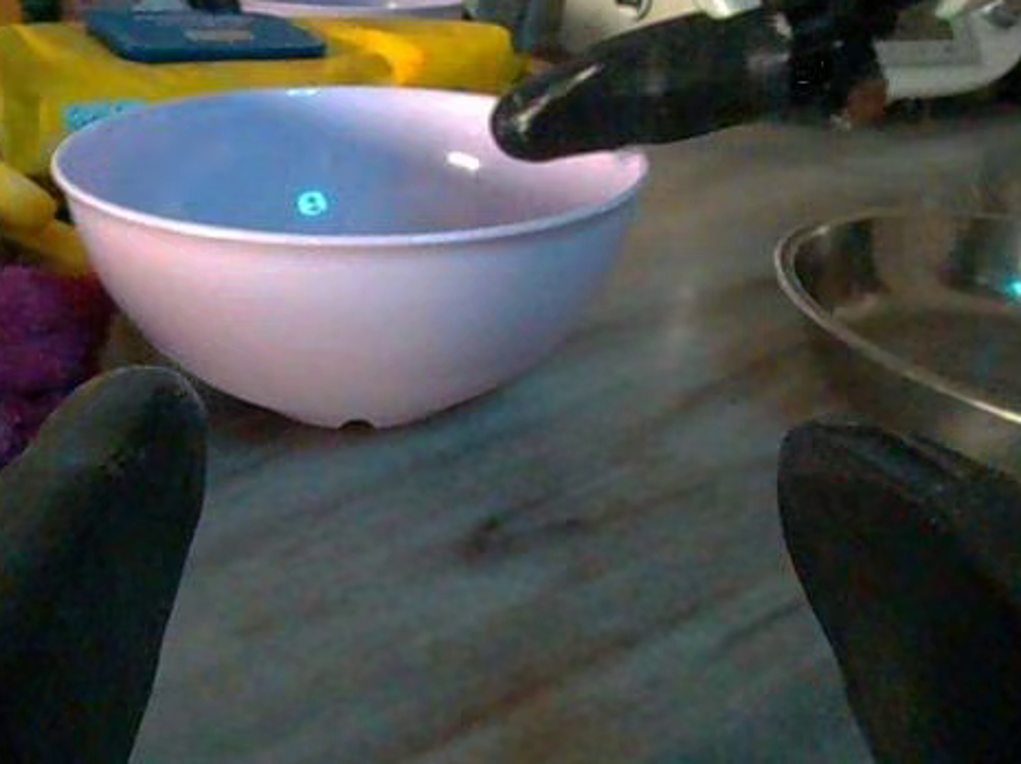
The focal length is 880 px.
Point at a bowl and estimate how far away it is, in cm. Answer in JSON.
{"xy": [352, 246], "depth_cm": 15.6}
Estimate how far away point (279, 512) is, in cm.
19.3
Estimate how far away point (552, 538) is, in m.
0.188
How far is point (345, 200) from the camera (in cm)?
27.6
